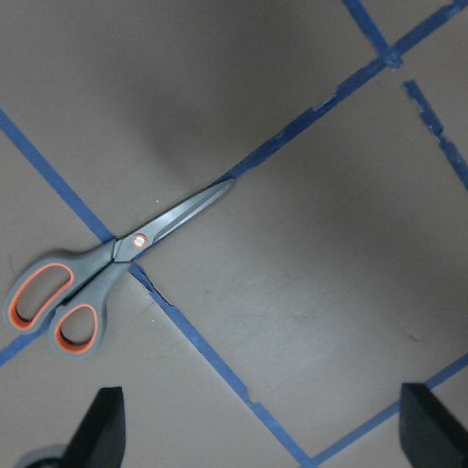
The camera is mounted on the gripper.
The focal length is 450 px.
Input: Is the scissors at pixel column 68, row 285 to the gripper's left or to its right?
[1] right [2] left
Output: 2
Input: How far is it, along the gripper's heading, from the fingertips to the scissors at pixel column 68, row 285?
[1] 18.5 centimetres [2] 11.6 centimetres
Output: 1
